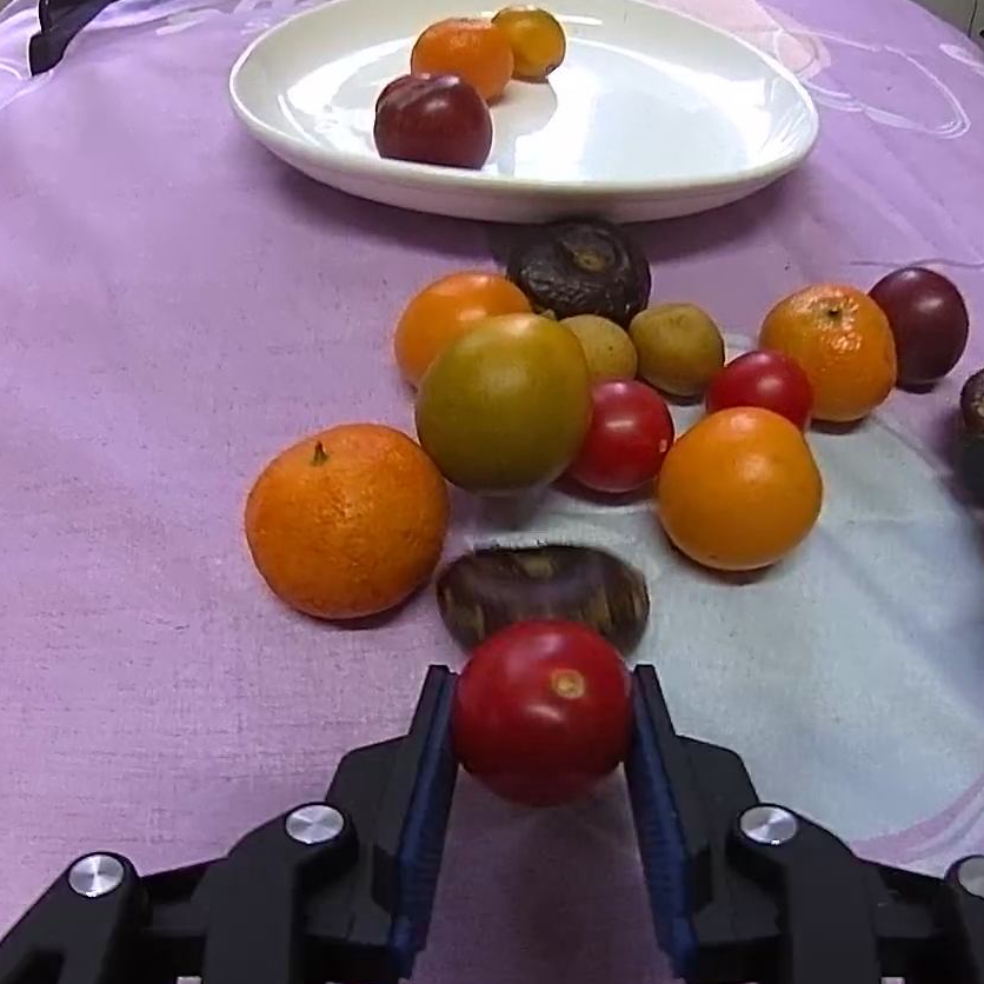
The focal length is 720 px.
**How wide does the hand have to open to take the small red tomato near (x=545, y=695) in m? Leave out the unit.**
0.027

**How wide is the yellow-green fruit near (x=505, y=397), so I know how far to open the claw in m? Leave out the unit.**
0.036

**Nearer to camera: the white plate, or the yellow-green fruit near (x=505, y=397)?**
yellow-green fruit

**Quick one: depth of the small red tomato near (x=545, y=695) in m? Leave out the unit.**
0.101

**how far away is the white plate near (x=663, y=115) from the small red tomato near (x=545, y=695)
I need it in m. Leave out the unit.**
0.292

